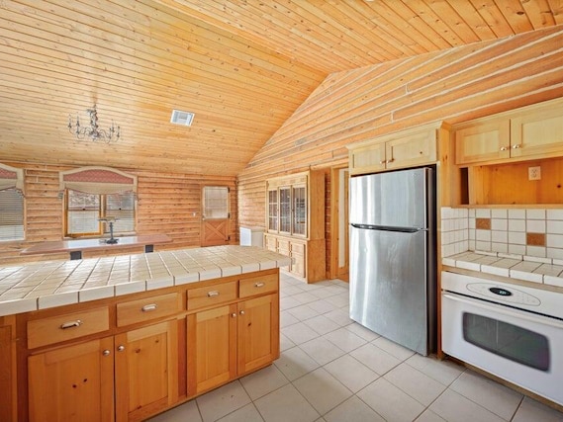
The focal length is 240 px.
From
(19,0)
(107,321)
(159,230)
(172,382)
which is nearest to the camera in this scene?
(107,321)

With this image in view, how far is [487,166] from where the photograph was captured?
93.1 inches

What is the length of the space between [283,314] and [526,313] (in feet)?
7.15

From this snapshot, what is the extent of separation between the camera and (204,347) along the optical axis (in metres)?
1.66

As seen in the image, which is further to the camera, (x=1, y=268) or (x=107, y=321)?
(x=1, y=268)

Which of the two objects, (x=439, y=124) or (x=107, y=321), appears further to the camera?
(x=439, y=124)

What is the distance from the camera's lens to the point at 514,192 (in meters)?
2.26

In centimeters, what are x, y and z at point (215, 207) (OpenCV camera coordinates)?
(-200, -12, 707)

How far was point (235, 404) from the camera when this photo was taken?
1.66m

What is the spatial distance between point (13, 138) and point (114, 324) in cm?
498

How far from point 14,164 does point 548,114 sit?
785cm

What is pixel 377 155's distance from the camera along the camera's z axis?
2.62 m

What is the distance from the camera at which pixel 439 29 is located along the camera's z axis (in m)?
2.00

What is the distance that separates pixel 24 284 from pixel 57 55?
2.83 meters

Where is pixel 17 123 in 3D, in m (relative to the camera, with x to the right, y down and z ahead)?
(-4.22, -1.40, 3.61)

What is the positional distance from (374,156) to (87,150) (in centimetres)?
547

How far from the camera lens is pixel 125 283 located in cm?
133

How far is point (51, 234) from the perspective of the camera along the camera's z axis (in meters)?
5.03

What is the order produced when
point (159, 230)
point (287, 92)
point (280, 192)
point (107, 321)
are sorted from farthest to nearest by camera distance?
1. point (159, 230)
2. point (280, 192)
3. point (287, 92)
4. point (107, 321)

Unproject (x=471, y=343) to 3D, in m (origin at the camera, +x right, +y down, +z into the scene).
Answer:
(1.51, 1.06, 2.01)

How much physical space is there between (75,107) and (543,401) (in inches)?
233

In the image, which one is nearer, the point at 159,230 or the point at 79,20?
the point at 79,20

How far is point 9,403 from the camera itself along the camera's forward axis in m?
1.09
